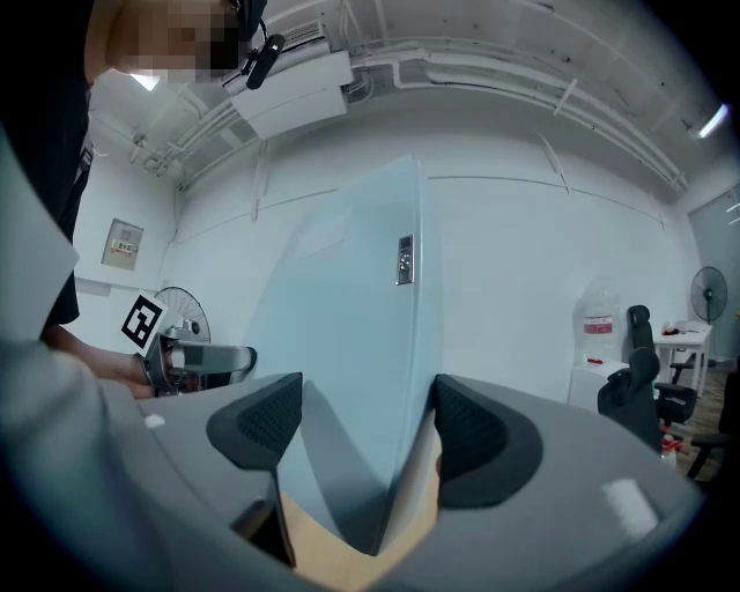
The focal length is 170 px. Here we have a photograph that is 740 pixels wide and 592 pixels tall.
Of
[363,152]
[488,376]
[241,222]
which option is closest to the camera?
[488,376]

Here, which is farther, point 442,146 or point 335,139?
point 335,139

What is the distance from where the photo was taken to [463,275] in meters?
0.87

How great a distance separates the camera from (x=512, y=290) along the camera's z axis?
79.7cm

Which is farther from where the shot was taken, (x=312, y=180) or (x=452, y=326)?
(x=312, y=180)

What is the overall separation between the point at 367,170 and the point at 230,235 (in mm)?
1320

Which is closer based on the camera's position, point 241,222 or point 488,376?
point 488,376

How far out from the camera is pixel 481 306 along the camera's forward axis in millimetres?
827

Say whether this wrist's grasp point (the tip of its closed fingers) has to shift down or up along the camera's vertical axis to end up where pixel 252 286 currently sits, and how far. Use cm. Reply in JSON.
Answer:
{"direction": "up", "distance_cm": 9.2}

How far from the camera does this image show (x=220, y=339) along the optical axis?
1.18 meters

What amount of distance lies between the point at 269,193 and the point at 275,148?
2.287 ft

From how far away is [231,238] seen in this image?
1.32m

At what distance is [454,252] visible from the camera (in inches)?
35.47

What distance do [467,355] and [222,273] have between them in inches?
75.41

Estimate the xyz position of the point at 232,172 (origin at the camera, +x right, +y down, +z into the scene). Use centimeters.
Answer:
(-160.3, -141.6, 154.0)

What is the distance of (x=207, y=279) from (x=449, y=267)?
2020mm

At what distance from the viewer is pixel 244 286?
3.897ft

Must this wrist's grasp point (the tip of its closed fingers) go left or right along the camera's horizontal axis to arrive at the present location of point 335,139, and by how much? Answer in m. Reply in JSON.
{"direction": "left", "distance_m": 0.271}

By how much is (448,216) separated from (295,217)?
1035 millimetres

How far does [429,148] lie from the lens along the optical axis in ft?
3.42

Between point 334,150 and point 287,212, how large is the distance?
26.07 inches

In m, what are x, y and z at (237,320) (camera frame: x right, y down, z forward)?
(-0.997, 0.227, 1.159)

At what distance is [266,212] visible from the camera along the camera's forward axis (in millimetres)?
1261

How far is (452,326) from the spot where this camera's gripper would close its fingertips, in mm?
877

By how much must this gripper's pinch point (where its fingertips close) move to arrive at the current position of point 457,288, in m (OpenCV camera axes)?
(0.485, -0.068, 0.765)

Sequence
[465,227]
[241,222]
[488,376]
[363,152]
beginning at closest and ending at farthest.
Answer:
[488,376]
[465,227]
[363,152]
[241,222]

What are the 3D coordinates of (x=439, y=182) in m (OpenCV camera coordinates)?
(0.472, -0.711, 0.984)
